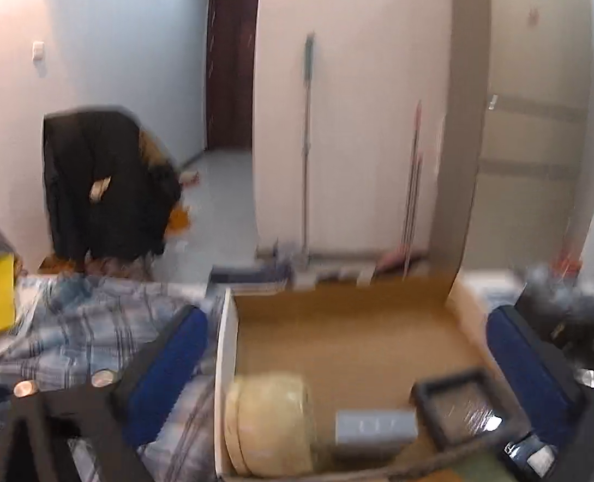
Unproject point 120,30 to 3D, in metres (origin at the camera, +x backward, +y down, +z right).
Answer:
(-1.946, -1.541, -1.444)

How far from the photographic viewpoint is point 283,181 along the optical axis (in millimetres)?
1682

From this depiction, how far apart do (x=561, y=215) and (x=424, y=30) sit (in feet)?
3.578

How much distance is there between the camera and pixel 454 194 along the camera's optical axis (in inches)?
53.71

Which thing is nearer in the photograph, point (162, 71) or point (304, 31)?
point (304, 31)

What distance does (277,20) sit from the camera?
52.84 inches

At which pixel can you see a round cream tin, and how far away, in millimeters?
(269, 426), 165 millimeters

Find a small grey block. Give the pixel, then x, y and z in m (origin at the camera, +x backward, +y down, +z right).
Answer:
(376,427), at (-0.165, 0.106, 0.040)

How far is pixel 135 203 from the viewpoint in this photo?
1264mm

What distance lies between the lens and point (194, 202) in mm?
2714

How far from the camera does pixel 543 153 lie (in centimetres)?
102.3

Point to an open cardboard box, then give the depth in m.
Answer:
[348,322], 0.331 m

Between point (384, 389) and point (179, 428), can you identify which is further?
point (384, 389)

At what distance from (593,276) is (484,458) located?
1912 millimetres

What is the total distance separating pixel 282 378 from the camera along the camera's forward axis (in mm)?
195

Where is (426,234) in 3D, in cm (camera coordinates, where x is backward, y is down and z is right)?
(-173.6, -2.9, 70.3)

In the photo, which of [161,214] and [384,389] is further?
[161,214]

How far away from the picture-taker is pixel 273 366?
28.4 cm

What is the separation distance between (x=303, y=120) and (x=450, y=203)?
2.645 feet

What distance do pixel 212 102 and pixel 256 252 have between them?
9.486 ft
